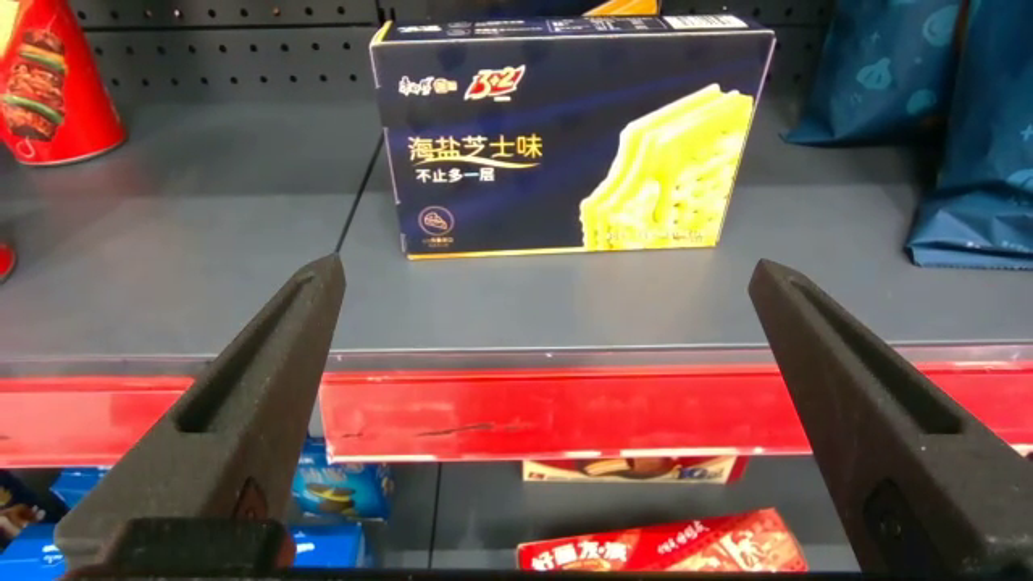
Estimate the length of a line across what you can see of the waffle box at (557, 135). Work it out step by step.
Actual size ≈ 16.8 cm
Opposite edges: (384, 141), (748, 130)
Size in pixels = √((748 − 384)² + (141 − 130)²) = 364 px
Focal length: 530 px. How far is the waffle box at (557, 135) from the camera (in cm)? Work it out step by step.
Depth = focal length × actual size ÷ size in pixels = 530 × 16.8 ÷ 364 = 24.5 cm
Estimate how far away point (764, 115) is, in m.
0.421
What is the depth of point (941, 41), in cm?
30.8
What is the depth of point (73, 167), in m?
0.361
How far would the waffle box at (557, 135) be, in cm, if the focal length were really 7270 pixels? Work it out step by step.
Depth = focal length × actual size ÷ size in pixels = 7270 × 16.8 ÷ 364 = 335.5 cm
